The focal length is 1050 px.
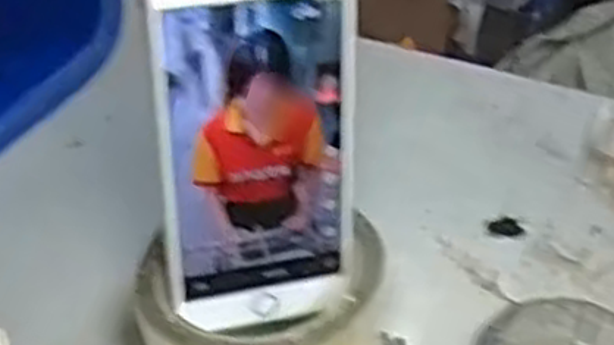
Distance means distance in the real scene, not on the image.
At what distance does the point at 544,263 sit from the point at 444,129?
0.103 m

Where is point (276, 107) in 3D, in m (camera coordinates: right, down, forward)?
(-0.011, -0.024, 0.398)

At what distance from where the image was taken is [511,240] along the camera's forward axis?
51.4cm

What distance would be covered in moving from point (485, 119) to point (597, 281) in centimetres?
12.3

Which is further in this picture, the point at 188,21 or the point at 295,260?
the point at 295,260

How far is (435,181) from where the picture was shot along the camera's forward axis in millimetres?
542

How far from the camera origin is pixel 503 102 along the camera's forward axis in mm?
588

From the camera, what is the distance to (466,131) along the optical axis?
569mm

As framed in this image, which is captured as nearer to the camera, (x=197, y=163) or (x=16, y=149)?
(x=197, y=163)

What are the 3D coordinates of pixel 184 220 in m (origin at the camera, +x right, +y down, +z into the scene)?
(-0.048, 0.019, 0.405)

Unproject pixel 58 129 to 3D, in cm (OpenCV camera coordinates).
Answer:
(-14.3, -2.4, 59.8)

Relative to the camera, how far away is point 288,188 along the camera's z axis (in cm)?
41.5

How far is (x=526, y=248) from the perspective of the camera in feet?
1.671

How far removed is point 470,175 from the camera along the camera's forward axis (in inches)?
21.48

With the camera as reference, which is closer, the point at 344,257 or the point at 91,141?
the point at 344,257

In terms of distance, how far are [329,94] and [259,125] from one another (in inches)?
1.18

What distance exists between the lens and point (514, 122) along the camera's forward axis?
57.4cm

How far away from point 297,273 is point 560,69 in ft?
1.589

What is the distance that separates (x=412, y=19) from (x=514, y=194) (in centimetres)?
113.6

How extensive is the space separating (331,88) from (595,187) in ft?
0.631

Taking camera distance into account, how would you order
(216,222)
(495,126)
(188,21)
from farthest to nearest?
1. (495,126)
2. (216,222)
3. (188,21)

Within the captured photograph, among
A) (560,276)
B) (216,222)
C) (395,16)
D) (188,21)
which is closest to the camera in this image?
(188,21)

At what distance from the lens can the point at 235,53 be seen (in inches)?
15.07
